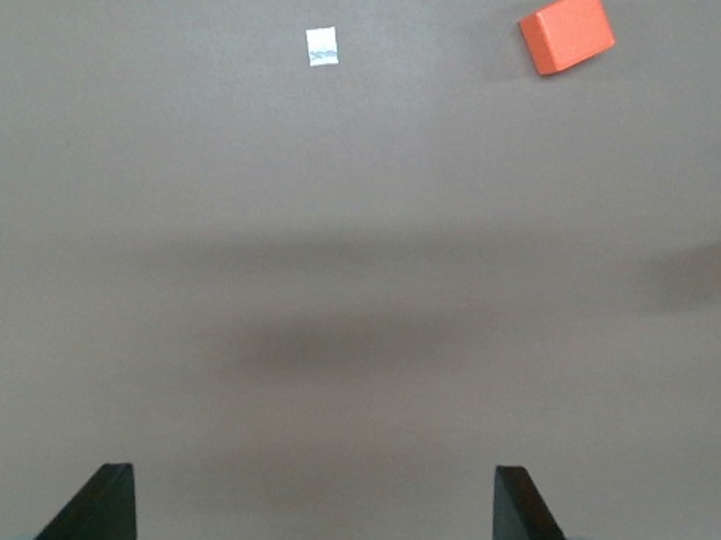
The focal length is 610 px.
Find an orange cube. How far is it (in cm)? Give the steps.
Pixel: (567, 30)
Edge pixels: (554, 1), (581, 60)
Size in the image = √((581 − 554)² + (60 − 1)²) = 65 px
Real size ≈ 5.1 cm
Distance = focal length × real size / size in the image = 610 × 5.1 / 65 = 47.9 cm
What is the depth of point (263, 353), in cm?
57.7
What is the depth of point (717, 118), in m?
0.540
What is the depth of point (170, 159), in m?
0.540
